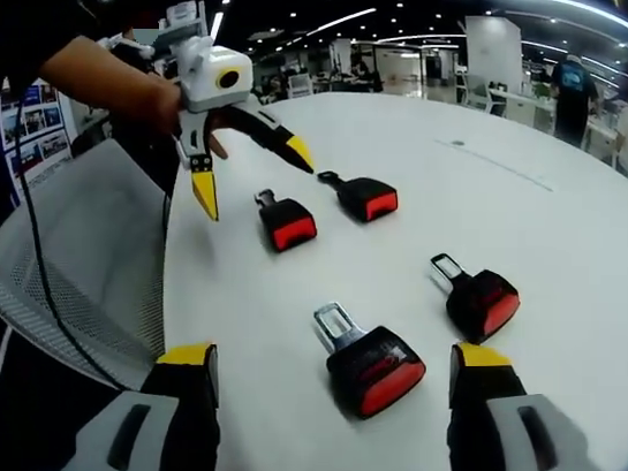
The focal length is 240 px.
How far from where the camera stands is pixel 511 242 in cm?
21.6

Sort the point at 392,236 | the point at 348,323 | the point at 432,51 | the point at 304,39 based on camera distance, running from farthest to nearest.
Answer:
the point at 304,39
the point at 432,51
the point at 392,236
the point at 348,323

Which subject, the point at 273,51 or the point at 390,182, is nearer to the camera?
the point at 390,182

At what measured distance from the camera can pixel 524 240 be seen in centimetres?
21.2

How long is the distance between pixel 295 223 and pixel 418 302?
14.4cm

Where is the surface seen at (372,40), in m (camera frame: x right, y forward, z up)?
(1.373, 4.442, 4.809)

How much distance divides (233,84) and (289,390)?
0.290m

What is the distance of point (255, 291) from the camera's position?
0.228m

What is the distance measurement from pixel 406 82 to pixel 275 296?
6173 mm

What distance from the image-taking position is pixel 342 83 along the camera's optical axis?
4238mm

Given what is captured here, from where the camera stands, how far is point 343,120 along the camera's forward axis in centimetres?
78.2

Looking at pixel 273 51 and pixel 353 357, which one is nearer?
pixel 353 357

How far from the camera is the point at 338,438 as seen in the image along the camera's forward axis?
0.372ft

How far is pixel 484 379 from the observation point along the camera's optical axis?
0.214 ft

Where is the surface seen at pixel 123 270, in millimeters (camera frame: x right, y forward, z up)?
(-251, 246, -43)

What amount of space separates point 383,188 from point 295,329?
0.628 ft

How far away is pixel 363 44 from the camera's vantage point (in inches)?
178.42

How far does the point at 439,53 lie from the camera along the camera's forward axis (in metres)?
3.897

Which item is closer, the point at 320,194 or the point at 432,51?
the point at 320,194

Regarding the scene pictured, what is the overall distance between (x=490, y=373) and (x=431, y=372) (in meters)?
0.081

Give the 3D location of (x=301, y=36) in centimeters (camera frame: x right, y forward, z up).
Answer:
(-37.6, 454.1, 494.9)

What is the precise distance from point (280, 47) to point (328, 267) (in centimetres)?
661.6

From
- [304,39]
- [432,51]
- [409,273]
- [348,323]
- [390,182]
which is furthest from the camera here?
[304,39]
